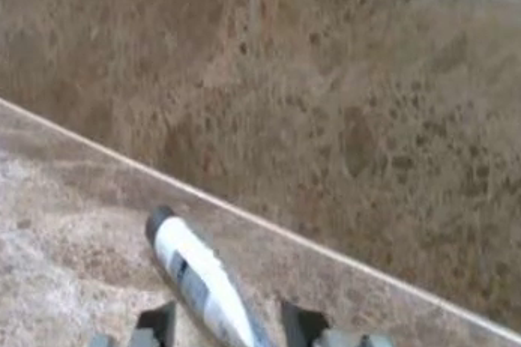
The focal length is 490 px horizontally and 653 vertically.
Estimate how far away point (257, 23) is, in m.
0.292
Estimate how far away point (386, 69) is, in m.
0.252
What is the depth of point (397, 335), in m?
0.246
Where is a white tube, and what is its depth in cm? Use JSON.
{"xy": [206, 287], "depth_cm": 24.5}
